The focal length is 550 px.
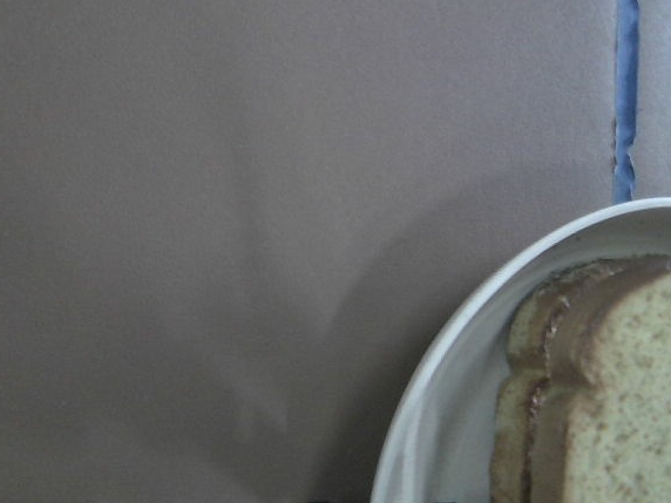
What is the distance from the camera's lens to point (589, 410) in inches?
5.31

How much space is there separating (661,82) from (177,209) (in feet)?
0.580

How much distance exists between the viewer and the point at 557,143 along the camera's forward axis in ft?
0.610

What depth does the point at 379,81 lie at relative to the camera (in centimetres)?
16.6

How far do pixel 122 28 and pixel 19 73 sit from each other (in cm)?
2.8

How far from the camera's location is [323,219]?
16.4 cm

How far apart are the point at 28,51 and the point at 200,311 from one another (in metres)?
0.081

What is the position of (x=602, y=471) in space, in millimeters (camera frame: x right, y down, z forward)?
(66, 55, 135)

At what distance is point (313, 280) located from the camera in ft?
0.541

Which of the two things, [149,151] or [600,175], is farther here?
[600,175]

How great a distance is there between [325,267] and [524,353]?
66 mm

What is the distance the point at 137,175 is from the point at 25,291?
42mm

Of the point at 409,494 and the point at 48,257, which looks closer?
the point at 48,257

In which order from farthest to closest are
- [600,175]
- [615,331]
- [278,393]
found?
[600,175] > [278,393] > [615,331]

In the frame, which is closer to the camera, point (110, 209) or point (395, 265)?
point (110, 209)

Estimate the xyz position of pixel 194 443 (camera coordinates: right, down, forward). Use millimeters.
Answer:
(-41, 55, 158)

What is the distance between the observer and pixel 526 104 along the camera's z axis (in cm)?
18.1

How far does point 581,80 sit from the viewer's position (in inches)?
7.36

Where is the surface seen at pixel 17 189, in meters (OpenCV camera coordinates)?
(-0.082, -0.016, 0.141)

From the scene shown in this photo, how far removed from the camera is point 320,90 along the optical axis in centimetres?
16.1

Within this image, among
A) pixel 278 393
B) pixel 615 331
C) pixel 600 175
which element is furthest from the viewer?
pixel 600 175

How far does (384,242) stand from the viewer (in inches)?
6.70

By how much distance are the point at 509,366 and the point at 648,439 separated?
4.6 cm
